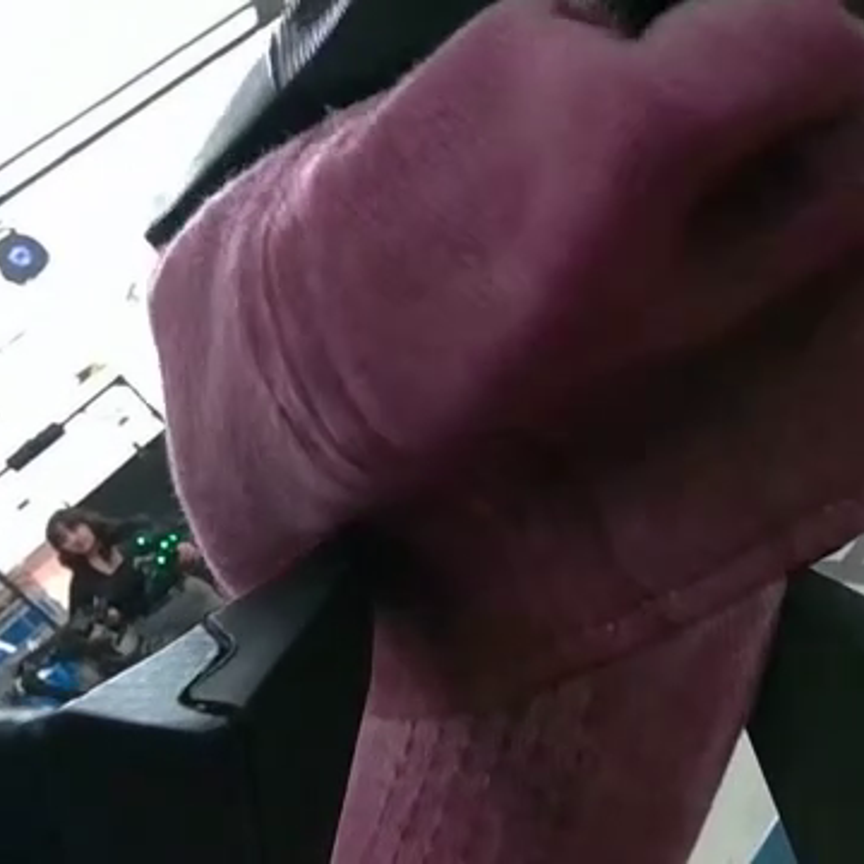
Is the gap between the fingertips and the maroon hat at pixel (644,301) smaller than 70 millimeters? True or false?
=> True
